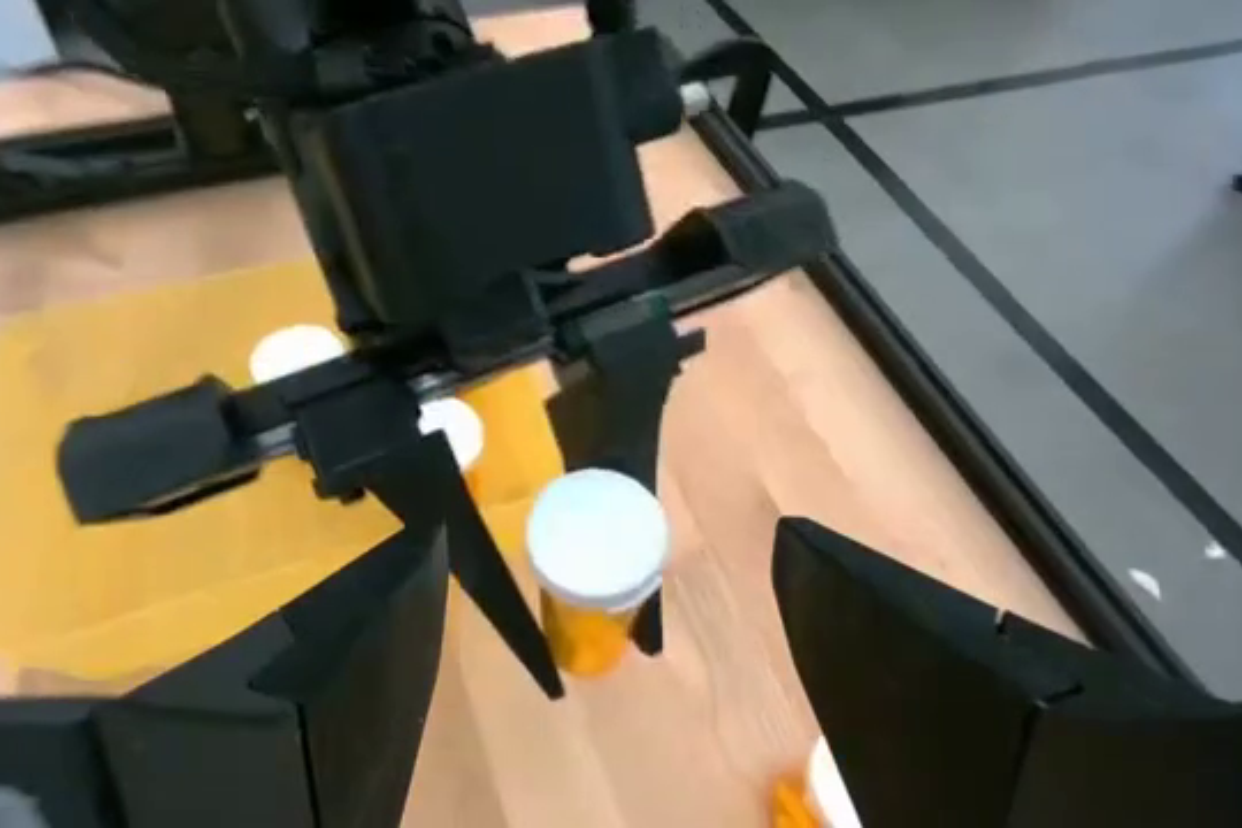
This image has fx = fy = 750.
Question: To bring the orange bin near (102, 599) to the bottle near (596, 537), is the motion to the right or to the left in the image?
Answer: right

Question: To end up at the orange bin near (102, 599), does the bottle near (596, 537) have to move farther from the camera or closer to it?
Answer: farther

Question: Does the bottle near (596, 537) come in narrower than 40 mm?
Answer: yes

